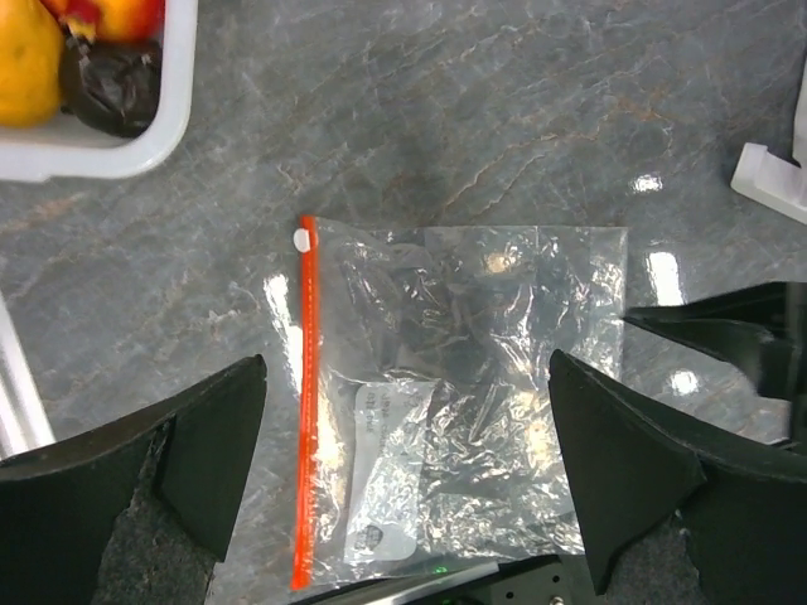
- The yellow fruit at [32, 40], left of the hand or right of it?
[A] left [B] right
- [A]
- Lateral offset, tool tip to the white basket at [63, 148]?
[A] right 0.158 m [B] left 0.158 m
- [B]
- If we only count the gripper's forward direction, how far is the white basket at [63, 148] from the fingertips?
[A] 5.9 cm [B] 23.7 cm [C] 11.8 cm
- [C]
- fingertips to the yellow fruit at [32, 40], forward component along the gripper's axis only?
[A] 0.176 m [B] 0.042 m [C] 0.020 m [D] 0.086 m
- [A]
